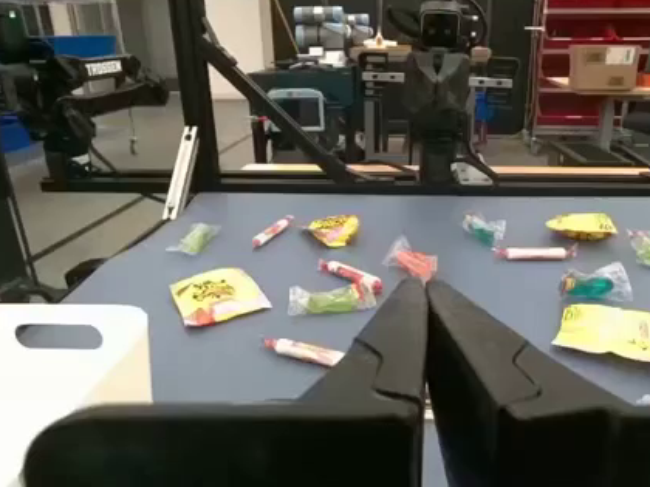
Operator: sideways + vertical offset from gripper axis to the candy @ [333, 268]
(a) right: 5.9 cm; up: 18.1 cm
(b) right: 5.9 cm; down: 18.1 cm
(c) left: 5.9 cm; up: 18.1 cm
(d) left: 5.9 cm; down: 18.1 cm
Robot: (d)
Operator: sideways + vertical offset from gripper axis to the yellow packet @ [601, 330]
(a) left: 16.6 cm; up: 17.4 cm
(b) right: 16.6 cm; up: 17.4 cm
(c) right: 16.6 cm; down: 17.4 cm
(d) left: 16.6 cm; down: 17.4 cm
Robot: (c)
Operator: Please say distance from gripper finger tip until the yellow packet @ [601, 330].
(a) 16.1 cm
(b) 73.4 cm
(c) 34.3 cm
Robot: (c)
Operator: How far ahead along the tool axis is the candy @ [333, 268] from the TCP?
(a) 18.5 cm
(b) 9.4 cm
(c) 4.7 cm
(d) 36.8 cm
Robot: (d)
